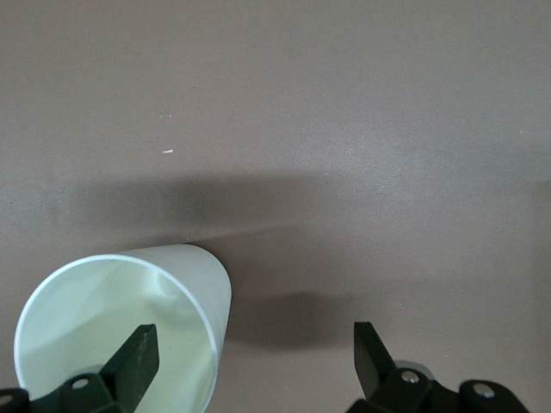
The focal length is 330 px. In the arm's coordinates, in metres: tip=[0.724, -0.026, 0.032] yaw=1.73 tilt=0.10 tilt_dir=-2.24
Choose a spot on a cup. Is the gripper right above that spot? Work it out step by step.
Cup: at (185, 284)
Going straight down, the gripper lands at: (262, 305)
Gap right in the picture ~ -0.020 m
Gap up in the picture ~ 0.034 m
Picture right, in the arm's axes = (cos(yaw), sin(yaw)) = (cos(1.73), sin(1.73)) = (-0.159, 0.987)
Picture up, in the arm's axes = (-sin(yaw), cos(yaw)) = (-0.987, -0.159)
Move = gap right * picture right + gap up * picture up = -0.020 * (-0.159, 0.987) + 0.034 * (-0.987, -0.159) = (-0.030, -0.025) m
Target = tip + move = (0.724, -0.026) + (-0.030, -0.025) = (0.694, -0.051) m
Length of the move = sqrt((-0.030)**2 + (-0.025)**2) = 0.039 m
Lined up (within 0.02 m)? 0.039 >= 0.02, so no
